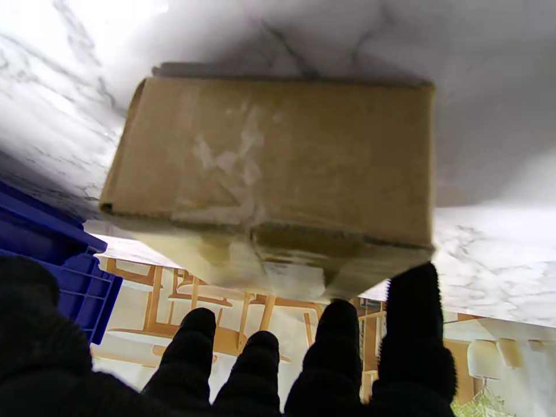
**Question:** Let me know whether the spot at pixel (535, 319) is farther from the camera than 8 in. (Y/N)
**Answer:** Y.

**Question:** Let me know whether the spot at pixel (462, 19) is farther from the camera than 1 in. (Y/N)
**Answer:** Y.

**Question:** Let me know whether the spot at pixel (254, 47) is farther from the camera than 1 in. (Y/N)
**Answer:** Y.

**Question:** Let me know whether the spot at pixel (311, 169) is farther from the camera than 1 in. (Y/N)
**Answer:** Y.

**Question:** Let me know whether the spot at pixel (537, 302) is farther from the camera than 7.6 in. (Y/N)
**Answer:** Y.

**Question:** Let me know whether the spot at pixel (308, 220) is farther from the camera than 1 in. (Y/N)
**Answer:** Y.

